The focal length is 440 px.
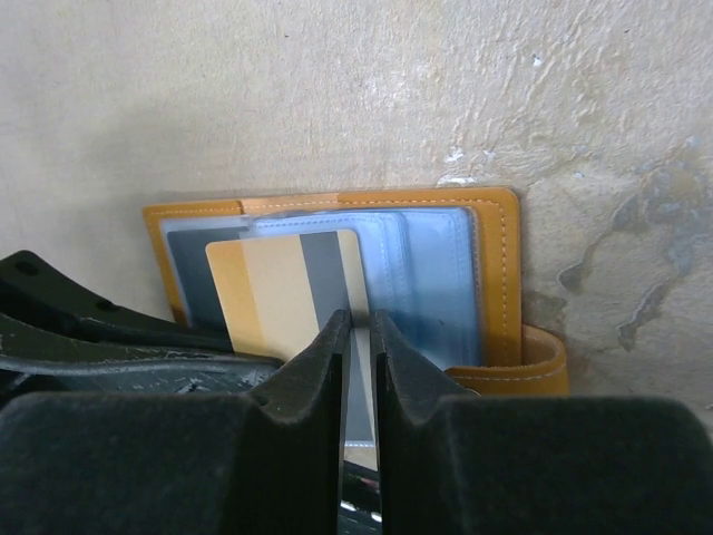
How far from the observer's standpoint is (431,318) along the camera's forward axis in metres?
0.14

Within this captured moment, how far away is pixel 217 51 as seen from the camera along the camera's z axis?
0.493 feet

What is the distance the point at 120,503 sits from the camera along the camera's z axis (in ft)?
0.10

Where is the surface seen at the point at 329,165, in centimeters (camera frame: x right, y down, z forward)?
(-1.1, -3.6, 14.5)

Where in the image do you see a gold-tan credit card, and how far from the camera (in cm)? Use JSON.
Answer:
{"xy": [273, 290], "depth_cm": 15.8}

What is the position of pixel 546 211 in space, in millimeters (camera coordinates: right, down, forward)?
(48, -16, 115)

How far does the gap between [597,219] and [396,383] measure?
68mm

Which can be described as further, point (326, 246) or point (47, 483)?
point (326, 246)

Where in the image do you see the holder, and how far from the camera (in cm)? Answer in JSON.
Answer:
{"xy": [496, 280], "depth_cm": 12.7}

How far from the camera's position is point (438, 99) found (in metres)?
0.12

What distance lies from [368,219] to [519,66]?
0.06 m

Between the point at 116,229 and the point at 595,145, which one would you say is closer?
the point at 595,145

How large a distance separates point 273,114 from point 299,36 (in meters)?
0.03

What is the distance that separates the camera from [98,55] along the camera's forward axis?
18.2cm

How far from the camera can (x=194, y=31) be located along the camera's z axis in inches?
5.98

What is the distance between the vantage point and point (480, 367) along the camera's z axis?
126mm

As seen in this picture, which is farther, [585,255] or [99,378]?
[99,378]

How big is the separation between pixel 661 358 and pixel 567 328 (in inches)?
0.94

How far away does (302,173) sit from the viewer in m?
0.15
